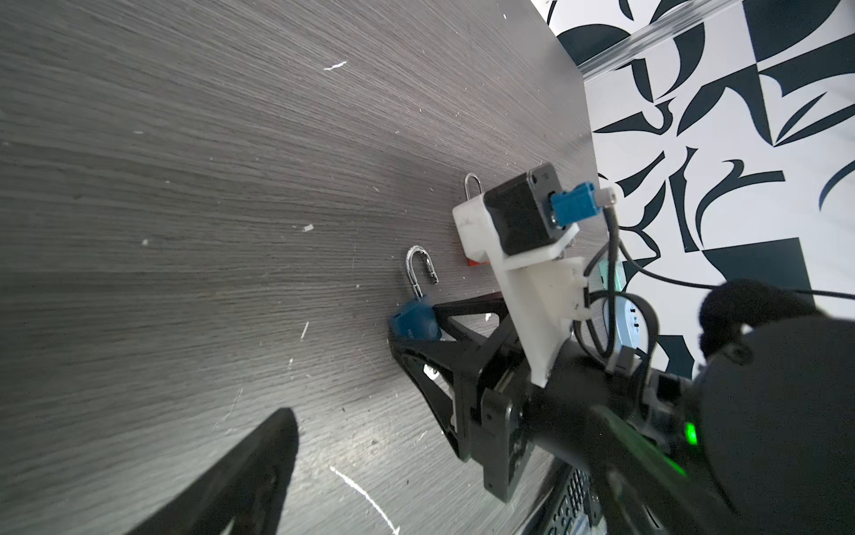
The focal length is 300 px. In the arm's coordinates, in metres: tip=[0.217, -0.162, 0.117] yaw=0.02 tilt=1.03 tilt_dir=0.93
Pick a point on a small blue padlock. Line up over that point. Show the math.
Small blue padlock: at (414, 324)
Going straight down, the gripper lands at: (296, 395)
Offset right in the image ≈ 0.075 m
Offset up in the image ≈ 0.040 m
Image right, in the arm's axes = (cos(yaw), sin(yaw)) = (cos(0.02), sin(0.02)) = (1.000, 0.020)
Image up, in the arm's axes = (-sin(yaw), cos(yaw)) = (-0.020, 1.000)
Move = offset right × image right + offset up × image up = 0.075 × (1.000, 0.020) + 0.040 × (-0.020, 1.000) = (0.074, 0.042) m
New position = tip + move = (0.217, -0.162) + (0.074, 0.042) = (0.291, -0.120) m
Length of the move = √(0.074² + 0.042²) = 0.085 m
Lined up to begin with (within 0.02 m)? 0.085 ≥ 0.02, so no
